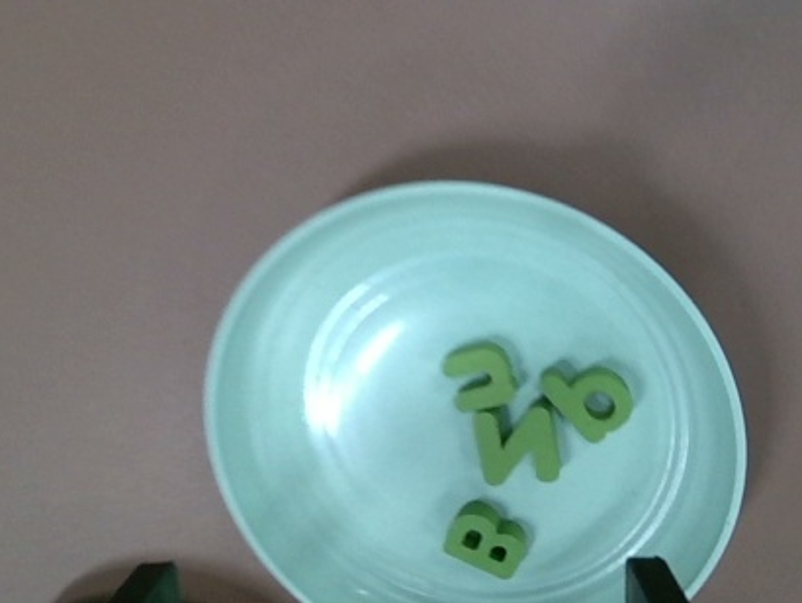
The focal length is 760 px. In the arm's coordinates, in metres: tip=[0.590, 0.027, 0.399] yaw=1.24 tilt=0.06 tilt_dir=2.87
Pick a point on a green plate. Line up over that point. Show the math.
Green plate: at (335, 329)
Where the gripper would land: (425, 427)
Offset right in the picture ≈ -0.033 m
Offset up in the picture ≈ 0.040 m
Picture right, in the arm's axes = (cos(yaw), sin(yaw)) = (cos(1.24), sin(1.24)) = (0.325, 0.946)
Picture up, in the arm's axes = (-sin(yaw), cos(yaw)) = (-0.946, 0.325)
Move = offset right × picture right + offset up × picture up = -0.033 × (0.325, 0.946) + 0.040 × (-0.946, 0.325) = (-0.049, -0.018) m
Target = tip + move = (0.590, 0.027) + (-0.049, -0.018) = (0.541, 0.009) m
Distance to move = √((-0.049)² + (-0.018)²) = 0.052 m
Lined up already (within 0.02 m)? 0.052 ≥ 0.02, so no
